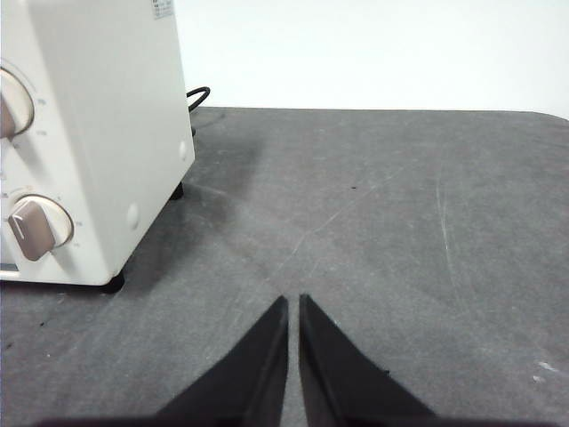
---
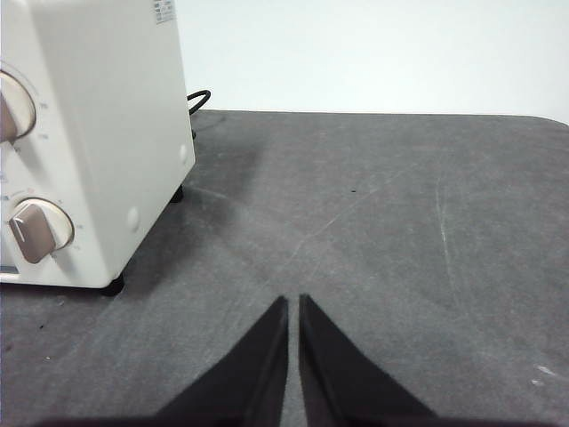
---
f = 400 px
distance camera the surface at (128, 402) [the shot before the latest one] Somewhere near 8.9 inches.
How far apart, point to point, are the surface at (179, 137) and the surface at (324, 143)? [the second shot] ~9.9 inches
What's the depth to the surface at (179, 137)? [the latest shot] I'd estimate 14.7 inches.
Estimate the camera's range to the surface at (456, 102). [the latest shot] Depth: 26.3 inches.
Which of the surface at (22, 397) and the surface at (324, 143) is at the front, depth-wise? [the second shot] The surface at (22, 397) sits closer.
